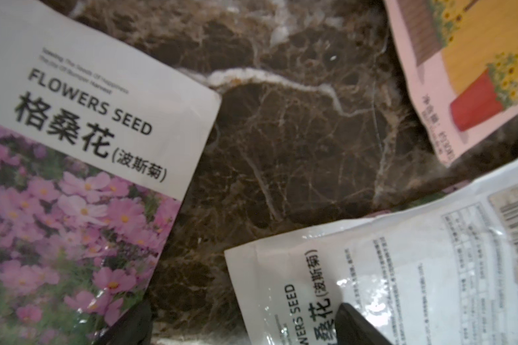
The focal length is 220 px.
1. Which horizontal and vertical shift centers the end effector on the pink-orange shopfront seed packet at pixel (478,45)? (in m) Just the number. Count right and up as positive.
[+0.103, +0.098]
2. From this vantage point, how far off is the pink-orange shopfront seed packet at pixel (478,45)? (in m) Just the number.
0.095
